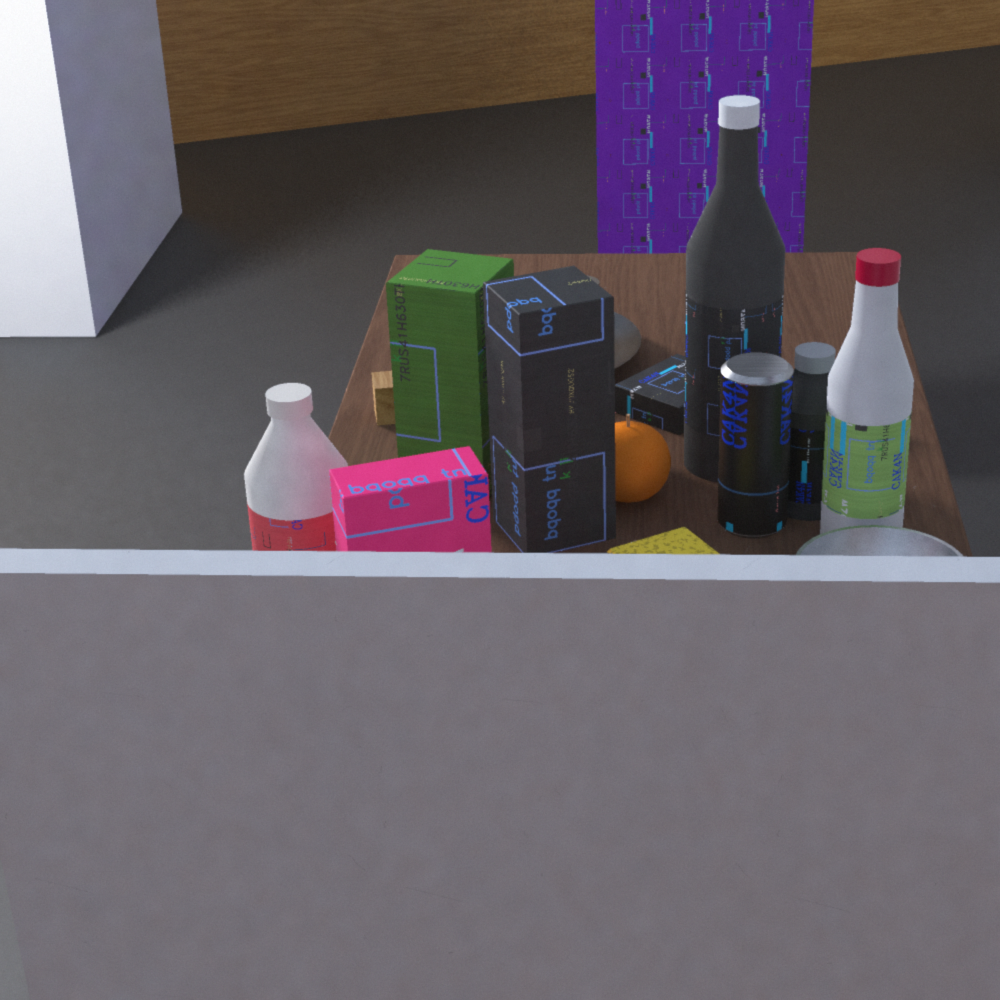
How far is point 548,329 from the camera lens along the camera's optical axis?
1295 mm

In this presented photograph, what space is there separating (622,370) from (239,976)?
0.920 metres

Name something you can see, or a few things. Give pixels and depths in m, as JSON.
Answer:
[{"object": "box", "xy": [441, 352], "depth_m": 1.404}]

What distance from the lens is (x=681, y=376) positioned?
5.217ft

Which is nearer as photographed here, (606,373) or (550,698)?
(550,698)

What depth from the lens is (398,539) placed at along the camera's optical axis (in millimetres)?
1132

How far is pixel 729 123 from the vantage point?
135.6 centimetres

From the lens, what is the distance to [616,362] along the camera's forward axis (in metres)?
1.645

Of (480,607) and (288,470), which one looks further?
(288,470)

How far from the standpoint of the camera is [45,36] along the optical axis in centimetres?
330.0

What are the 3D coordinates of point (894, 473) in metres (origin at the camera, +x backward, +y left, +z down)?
(-1.315, -0.283, -0.019)

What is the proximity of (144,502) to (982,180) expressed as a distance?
7.298 feet

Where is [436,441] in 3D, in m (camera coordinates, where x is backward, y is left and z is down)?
(-1.444, 0.050, -0.046)

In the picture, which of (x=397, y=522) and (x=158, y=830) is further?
(x=397, y=522)

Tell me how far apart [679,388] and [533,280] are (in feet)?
0.897

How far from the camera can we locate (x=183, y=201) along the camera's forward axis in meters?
4.291

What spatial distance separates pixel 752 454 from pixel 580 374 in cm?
14.4

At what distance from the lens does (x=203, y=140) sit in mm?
4715
